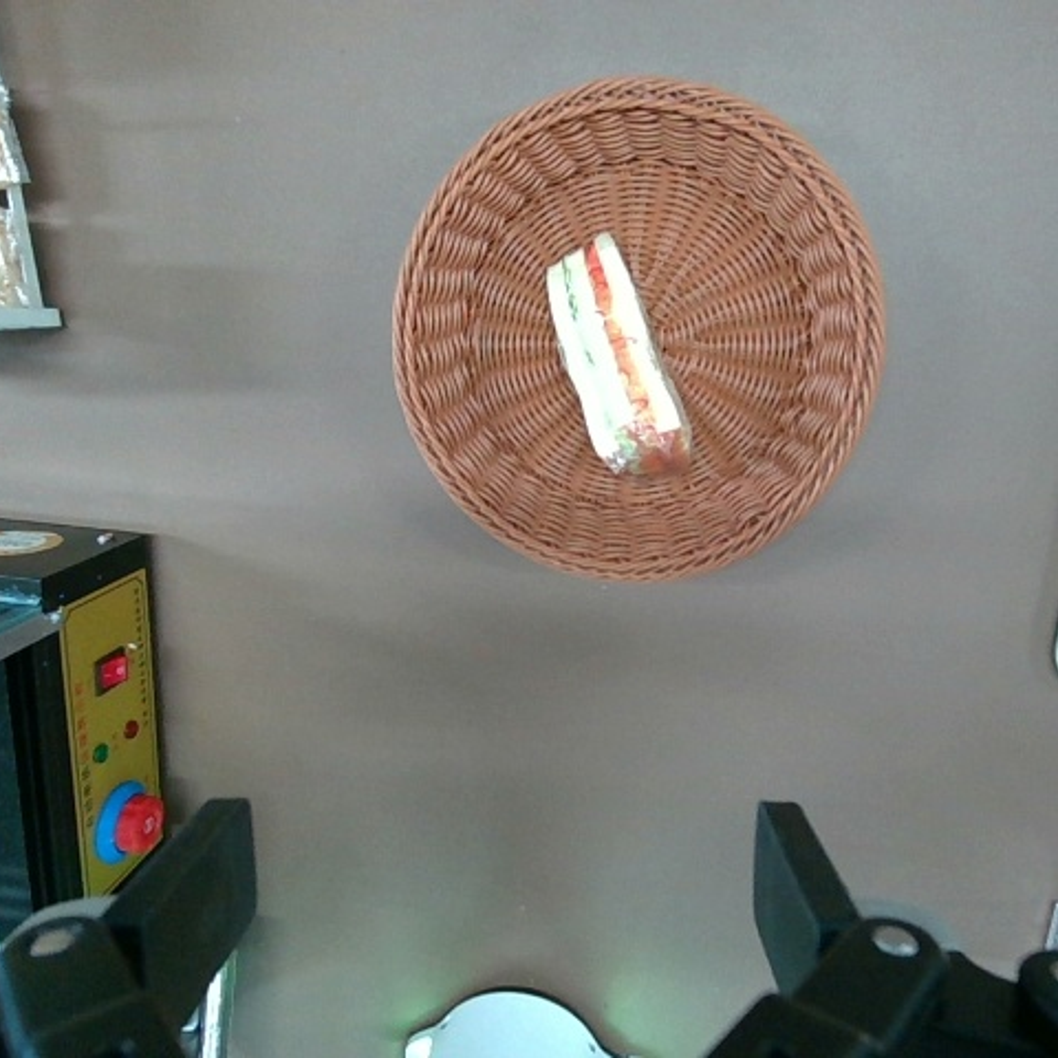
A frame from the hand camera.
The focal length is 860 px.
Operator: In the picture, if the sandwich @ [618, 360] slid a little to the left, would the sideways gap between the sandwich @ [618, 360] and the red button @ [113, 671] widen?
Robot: no
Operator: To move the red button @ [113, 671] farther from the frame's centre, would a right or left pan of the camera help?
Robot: right
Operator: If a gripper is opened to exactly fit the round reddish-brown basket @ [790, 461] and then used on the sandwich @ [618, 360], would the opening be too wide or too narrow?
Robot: too wide
